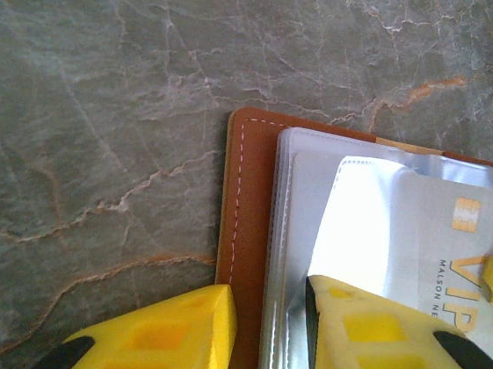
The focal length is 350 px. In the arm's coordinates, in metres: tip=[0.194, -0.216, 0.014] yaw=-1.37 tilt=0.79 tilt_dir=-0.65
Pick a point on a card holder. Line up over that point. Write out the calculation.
Card holder: at (248, 220)
Going straight down, the gripper lands at: (269, 294)
Offset right in the picture ≈ -0.004 m
Offset up in the picture ≈ 0.020 m
Picture right, in the arm's axes = (cos(yaw), sin(yaw)) = (cos(-1.37), sin(-1.37)) = (0.199, -0.980)
Picture up, in the arm's axes = (-sin(yaw), cos(yaw)) = (0.980, 0.199)
Move = offset right × picture right + offset up × picture up = -0.004 × (0.199, -0.980) + 0.020 × (0.980, 0.199) = (0.019, 0.008) m
New position = tip + move = (0.194, -0.216) + (0.019, 0.008) = (0.213, -0.208) m
Length of the move = √(0.019² + 0.008²) = 0.021 m
Already lined up (within 0.02 m)? 0.021 ≥ 0.02, so no
